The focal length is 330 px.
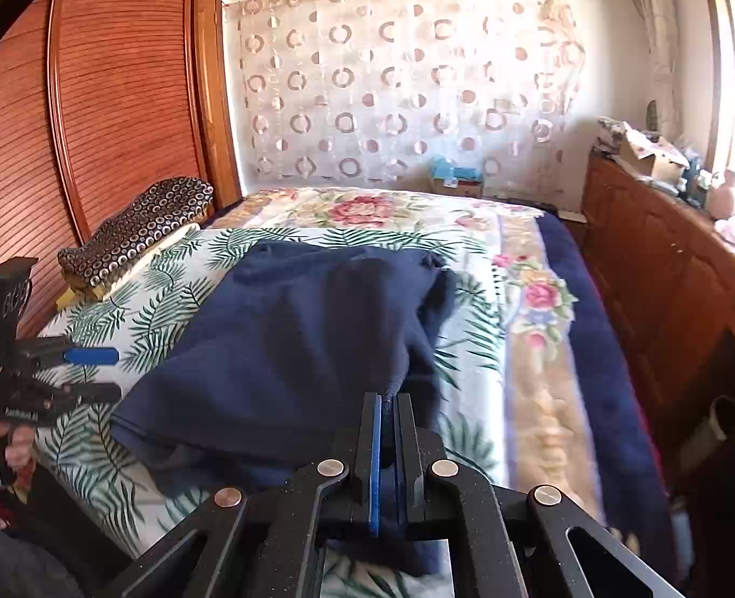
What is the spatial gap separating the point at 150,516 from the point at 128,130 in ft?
4.090

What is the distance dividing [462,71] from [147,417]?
2155 millimetres

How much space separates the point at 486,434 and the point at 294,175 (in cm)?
234.6

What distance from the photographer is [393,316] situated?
25.4 cm

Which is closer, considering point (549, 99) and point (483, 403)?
point (483, 403)

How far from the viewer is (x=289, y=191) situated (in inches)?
60.41

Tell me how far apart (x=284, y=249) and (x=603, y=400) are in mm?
633

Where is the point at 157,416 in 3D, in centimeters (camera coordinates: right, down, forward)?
(-16.7, 8.8, 21.2)

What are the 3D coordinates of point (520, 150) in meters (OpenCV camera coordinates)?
(0.932, -0.938, 1.767)

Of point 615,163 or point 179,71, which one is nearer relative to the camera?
point 179,71

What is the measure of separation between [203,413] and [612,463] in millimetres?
601

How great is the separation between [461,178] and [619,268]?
104.1cm

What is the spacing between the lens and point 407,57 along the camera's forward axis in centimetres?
163.4

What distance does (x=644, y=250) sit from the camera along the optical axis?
108.5cm

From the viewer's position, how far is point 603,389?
0.535 metres

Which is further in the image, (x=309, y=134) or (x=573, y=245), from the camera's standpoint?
(x=309, y=134)

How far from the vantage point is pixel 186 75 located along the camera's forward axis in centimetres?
103.0

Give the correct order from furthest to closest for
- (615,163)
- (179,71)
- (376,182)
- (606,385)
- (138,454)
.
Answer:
(376,182), (615,163), (179,71), (606,385), (138,454)

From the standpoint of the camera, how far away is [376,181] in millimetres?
2147

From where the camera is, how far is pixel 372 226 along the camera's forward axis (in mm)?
1192

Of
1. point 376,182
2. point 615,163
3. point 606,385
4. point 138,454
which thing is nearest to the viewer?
point 138,454

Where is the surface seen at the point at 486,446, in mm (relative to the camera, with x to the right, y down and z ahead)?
(86, 106, 213)

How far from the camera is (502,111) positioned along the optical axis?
167.5 cm
